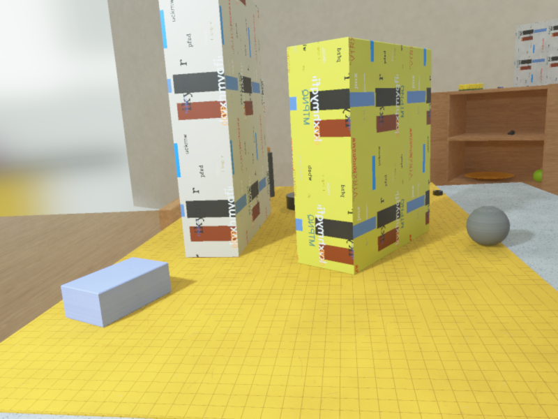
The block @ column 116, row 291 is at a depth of 33.6 cm.
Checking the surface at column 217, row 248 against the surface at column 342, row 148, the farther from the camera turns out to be the surface at column 217, row 248.
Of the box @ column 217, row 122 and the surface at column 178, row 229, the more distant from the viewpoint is the surface at column 178, row 229.
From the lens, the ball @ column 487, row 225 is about 43.9 cm away.
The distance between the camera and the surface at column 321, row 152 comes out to 39.7 cm.
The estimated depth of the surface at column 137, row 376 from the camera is 26.5 cm.
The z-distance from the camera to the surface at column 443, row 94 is 218.8 cm.
